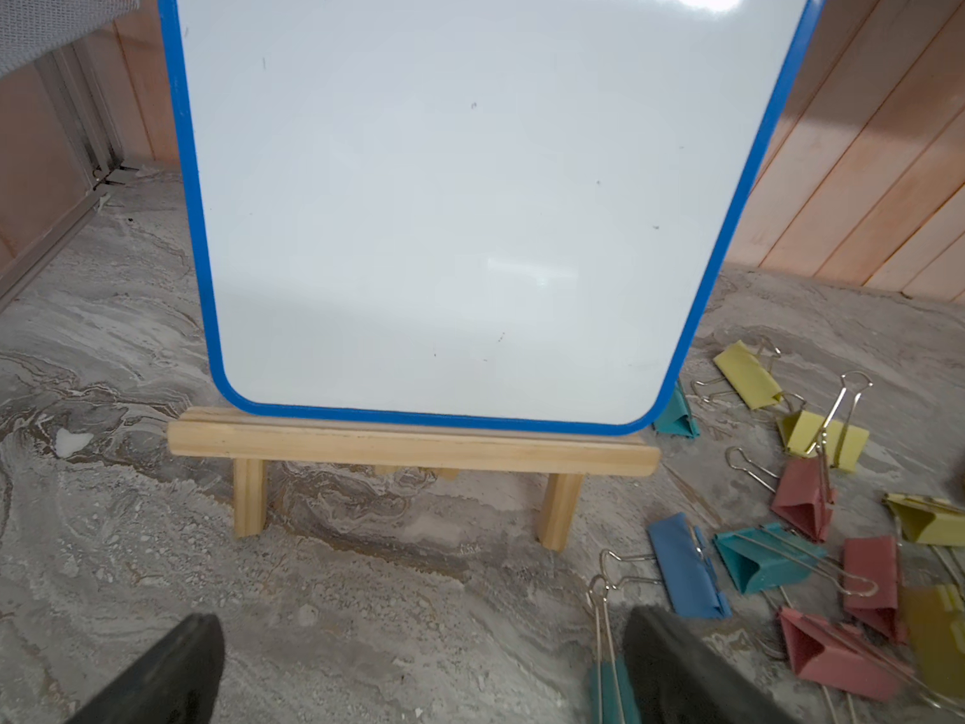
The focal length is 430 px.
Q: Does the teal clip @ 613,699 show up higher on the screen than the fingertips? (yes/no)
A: no
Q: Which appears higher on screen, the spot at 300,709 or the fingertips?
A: the fingertips
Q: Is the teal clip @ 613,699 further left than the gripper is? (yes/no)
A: no
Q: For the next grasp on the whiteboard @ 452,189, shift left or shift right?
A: right
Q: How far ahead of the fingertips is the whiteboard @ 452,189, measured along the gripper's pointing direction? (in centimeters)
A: 10.8
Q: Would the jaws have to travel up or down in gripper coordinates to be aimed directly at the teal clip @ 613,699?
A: down
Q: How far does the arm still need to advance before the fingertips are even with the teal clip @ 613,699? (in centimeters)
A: 5.3
